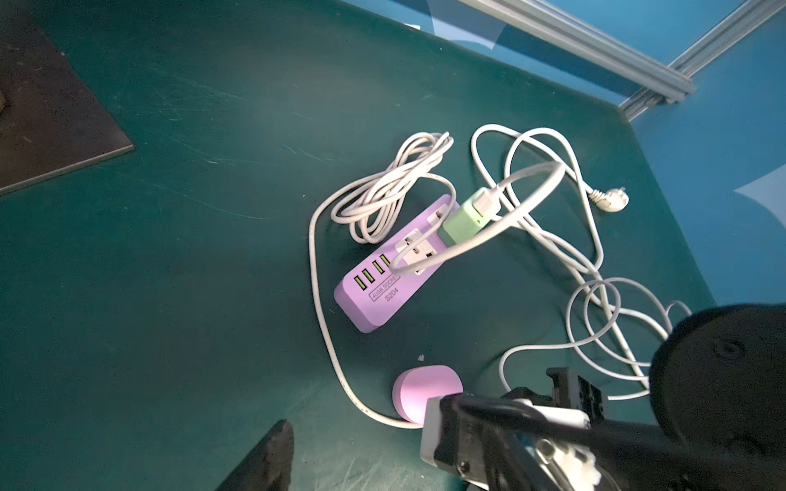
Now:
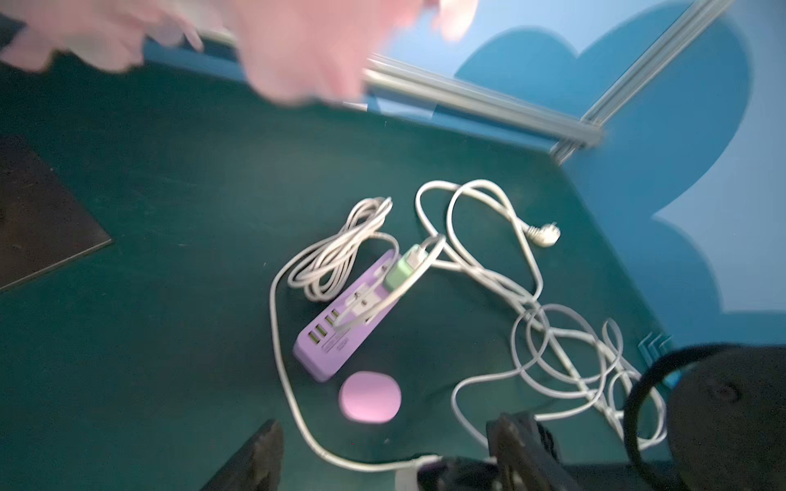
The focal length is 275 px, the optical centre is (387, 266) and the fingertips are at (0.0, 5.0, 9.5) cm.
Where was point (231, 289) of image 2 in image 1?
[266, 218]
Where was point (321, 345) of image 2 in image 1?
[368, 292]
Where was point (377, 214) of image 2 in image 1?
[434, 150]
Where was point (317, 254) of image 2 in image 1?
[364, 189]
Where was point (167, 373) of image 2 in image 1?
[197, 304]
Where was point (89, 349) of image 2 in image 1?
[111, 267]
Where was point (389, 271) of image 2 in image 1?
[447, 219]
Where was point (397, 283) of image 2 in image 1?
[462, 232]
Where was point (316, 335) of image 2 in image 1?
[362, 280]
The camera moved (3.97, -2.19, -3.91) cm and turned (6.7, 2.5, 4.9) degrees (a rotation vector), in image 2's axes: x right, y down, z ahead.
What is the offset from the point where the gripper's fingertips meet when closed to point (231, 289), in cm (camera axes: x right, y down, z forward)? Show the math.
Match in image 1: (266, 218)
Lens distortion: small, but non-square pixels can throw off triangulation
Depth by eye ≈ 27.5 cm
Right of the camera ≈ -15.6 cm
Down from the camera ≈ 2.0 cm
From the fingertips = (right, down, depth) - fingertips = (-15.6, 2.0, 27.5) - (0.0, 5.0, 9.5) = (-15.6, -3.0, 18.0) cm
Would the fingertips close on that exact spot? no
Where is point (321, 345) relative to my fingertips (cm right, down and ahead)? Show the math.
Match in image 1: (368, 292)
Lens distortion: small
Without the rotation = (368, 292) rotated by (-6.7, -2.5, -4.9) degrees = (359, 327)
Disparity in x = 359 - 321 = 38 px
Pixels from centre = 359 - 387 = -28 px
Depth = (focal length * move right - pixels from centre * move ahead) / disparity = (275 * 3.97 - (-28) * (-3.91)) / 38 = (1091.75 - 109.48) / 38 = 982.27 / 38 = 25.8 cm
Right of the camera ≈ -6.1 cm
Down from the camera ≈ 6.9 cm
From the fingertips = (right, down, depth) - fingertips = (-6.1, 6.9, 25.8) - (0.0, 5.0, 9.5) = (-6.1, 1.9, 16.3) cm
Would the fingertips close on that exact spot? no
